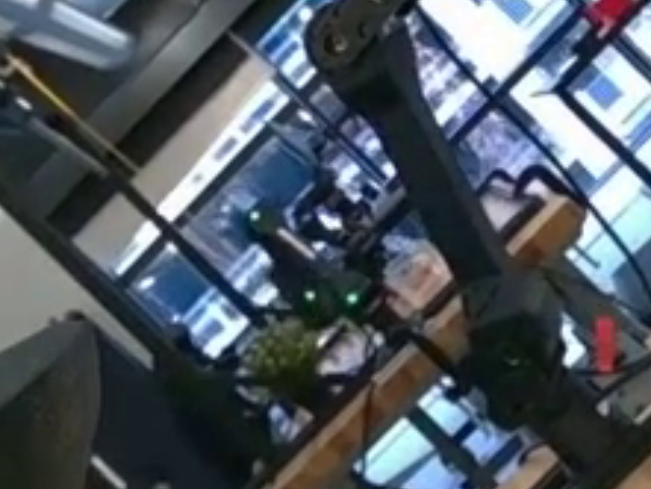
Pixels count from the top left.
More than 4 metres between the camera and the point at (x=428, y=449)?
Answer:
No
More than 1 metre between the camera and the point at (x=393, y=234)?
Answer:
Yes
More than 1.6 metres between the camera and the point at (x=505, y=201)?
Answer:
Yes
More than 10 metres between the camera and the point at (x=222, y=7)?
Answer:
No
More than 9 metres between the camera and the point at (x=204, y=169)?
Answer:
No
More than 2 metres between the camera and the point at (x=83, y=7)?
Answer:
Yes
